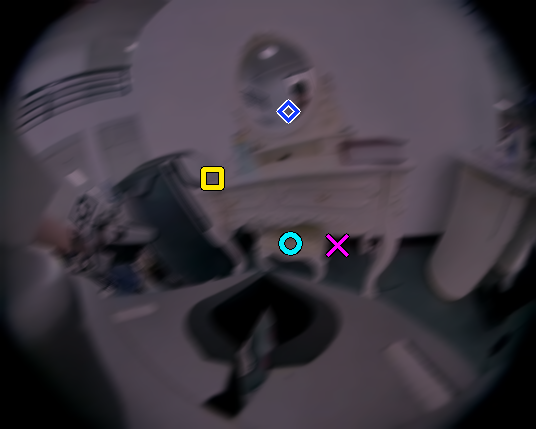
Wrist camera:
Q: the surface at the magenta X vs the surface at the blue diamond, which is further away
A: the surface at the magenta X
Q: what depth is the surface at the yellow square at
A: about 979 millimetres
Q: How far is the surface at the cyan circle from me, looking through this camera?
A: about 615 millimetres
